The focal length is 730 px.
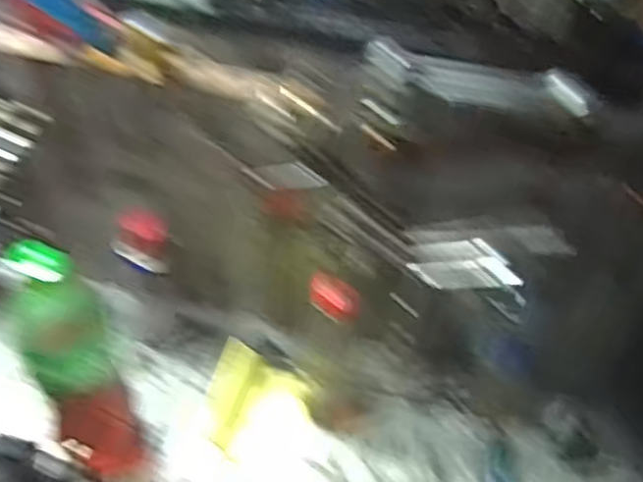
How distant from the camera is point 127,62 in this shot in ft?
1.911

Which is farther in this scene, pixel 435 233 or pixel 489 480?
pixel 489 480

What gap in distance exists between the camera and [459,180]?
2.087 feet

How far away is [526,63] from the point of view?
0.525 meters

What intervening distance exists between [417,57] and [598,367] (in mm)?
364

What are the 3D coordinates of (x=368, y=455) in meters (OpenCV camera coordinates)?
(0.047, 0.214, 0.735)

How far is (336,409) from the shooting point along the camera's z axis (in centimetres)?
75.1

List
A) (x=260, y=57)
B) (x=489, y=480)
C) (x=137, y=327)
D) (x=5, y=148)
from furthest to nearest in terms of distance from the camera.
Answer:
1. (x=137, y=327)
2. (x=489, y=480)
3. (x=5, y=148)
4. (x=260, y=57)

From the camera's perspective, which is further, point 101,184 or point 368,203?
point 101,184

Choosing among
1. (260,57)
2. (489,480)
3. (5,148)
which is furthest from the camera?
(489,480)

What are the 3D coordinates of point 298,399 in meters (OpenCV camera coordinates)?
(-0.024, 0.167, 0.777)

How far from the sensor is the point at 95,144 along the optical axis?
0.766 metres

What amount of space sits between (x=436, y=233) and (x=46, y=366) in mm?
344

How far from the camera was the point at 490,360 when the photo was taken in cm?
74.1

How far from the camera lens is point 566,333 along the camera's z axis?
73.3 cm

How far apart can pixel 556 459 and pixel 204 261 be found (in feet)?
1.391

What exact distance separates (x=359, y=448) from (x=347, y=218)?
0.258 meters

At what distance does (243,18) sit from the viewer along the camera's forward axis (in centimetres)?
57.0

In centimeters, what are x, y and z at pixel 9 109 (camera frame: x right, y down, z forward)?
(-29.3, -12.4, 68.3)

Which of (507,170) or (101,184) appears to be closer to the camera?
(507,170)

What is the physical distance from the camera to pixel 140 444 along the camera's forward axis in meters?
0.729

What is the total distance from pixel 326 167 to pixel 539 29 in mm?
212

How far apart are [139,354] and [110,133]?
9.55 inches
